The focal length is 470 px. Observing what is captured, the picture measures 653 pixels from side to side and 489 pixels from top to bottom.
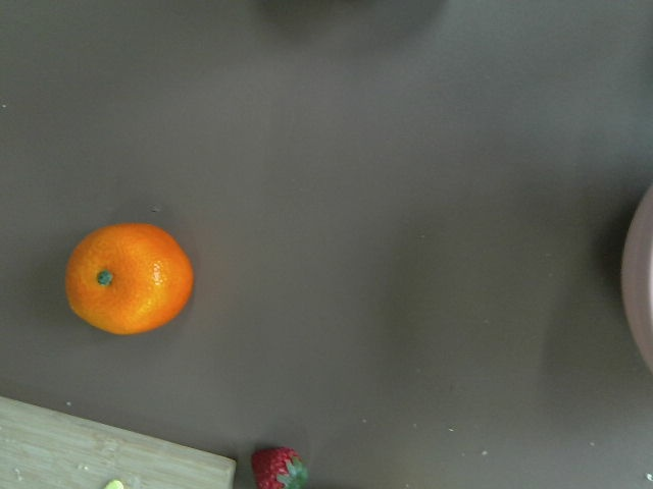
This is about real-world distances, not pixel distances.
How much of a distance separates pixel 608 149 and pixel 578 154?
0.018 meters

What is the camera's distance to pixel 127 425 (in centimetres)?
33.4

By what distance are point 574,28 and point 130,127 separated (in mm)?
304

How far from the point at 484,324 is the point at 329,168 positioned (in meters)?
0.144

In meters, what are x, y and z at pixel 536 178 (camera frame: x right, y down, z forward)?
(0.132, -0.041, 0.299)

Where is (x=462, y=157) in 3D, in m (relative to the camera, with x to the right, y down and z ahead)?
(0.087, -0.056, 0.306)

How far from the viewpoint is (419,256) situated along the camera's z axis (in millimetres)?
309

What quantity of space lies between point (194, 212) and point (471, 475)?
0.835ft

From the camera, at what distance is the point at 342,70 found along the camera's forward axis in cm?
31.6

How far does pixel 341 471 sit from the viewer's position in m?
0.315

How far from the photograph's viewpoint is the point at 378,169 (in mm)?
313

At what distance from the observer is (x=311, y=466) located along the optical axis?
0.317m

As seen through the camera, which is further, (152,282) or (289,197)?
(289,197)

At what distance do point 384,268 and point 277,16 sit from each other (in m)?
0.186

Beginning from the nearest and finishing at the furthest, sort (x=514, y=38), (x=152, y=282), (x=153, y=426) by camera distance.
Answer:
1. (x=152, y=282)
2. (x=514, y=38)
3. (x=153, y=426)

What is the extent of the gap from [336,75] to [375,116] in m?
0.039

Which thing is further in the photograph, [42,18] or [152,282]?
[42,18]

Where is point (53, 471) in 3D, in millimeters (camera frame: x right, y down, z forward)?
(-187, 156, 320)

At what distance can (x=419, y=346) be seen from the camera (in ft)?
1.014

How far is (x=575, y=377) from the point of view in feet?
0.970

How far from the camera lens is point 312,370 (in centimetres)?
31.8

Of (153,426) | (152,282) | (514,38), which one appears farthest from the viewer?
(153,426)

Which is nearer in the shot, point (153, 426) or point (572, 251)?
point (572, 251)
